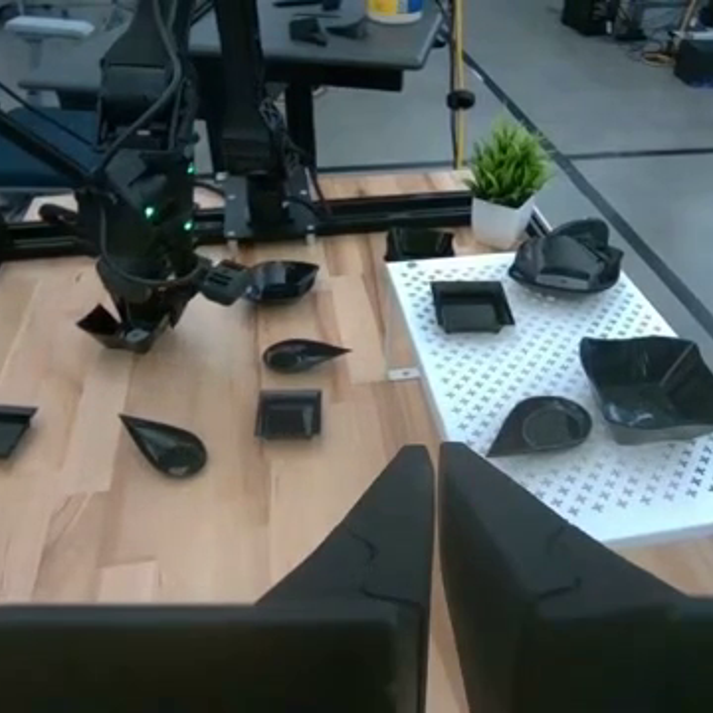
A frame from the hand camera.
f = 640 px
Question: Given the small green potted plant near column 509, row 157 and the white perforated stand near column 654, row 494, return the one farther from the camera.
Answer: small green potted plant

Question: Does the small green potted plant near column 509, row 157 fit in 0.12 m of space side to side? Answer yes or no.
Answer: Yes

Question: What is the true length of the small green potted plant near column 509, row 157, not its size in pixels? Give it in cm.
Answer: 14.8

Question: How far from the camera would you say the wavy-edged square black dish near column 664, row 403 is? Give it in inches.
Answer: 17.0

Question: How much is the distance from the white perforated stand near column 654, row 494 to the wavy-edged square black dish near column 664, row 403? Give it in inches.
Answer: 2.5

